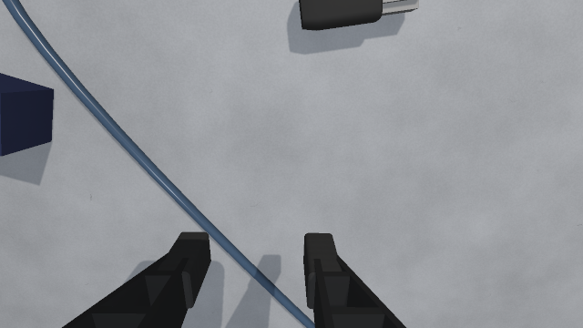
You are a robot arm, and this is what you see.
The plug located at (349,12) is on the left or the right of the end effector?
Right, I think.
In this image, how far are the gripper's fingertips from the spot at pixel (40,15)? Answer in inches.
The fingertips are 5.2 in from the spot at pixel (40,15).
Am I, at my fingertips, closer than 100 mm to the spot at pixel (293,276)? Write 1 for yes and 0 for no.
1
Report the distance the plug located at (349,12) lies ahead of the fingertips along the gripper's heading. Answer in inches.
Something like 1.3 in.
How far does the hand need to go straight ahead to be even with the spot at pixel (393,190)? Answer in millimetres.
About 45 mm along the axis.
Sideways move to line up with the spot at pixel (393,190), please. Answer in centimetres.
6.6 cm right.
